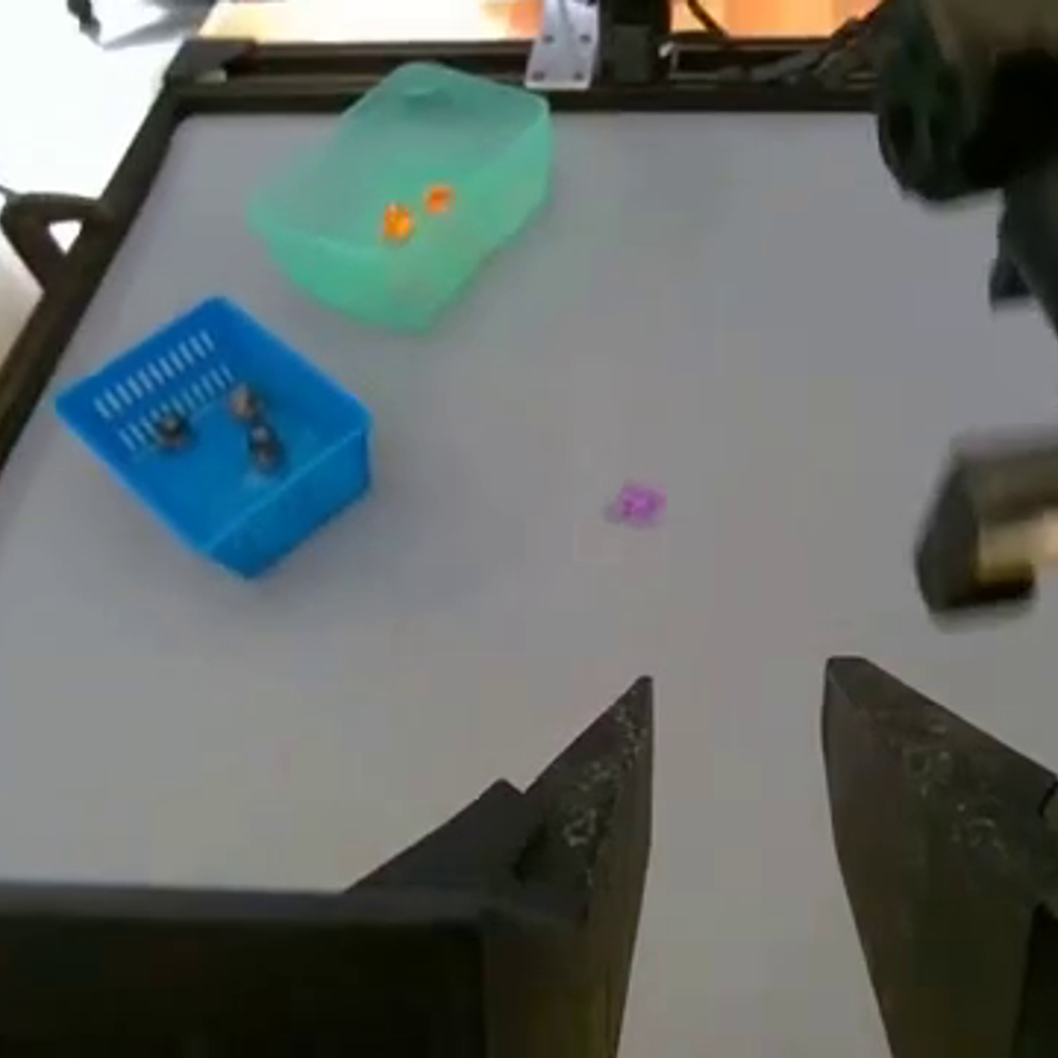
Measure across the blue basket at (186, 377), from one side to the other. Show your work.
Real span ≈ 12.1 cm
Opposite edges: (150, 504), (298, 357)
Span in the image = √((298 - 150)² + (504 - 357)²) = 209 px
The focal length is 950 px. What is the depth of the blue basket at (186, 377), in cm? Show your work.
Depth = focal length · real span / span in the image = 950 · 12.1 / 209 = 55.0 cm
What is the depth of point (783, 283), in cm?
61.9
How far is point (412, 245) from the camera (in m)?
0.57
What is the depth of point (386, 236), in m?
0.66
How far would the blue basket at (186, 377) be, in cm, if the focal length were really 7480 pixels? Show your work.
Depth = focal length · real span / span in the image = 7480 · 12.1 / 209 = 433.1 cm
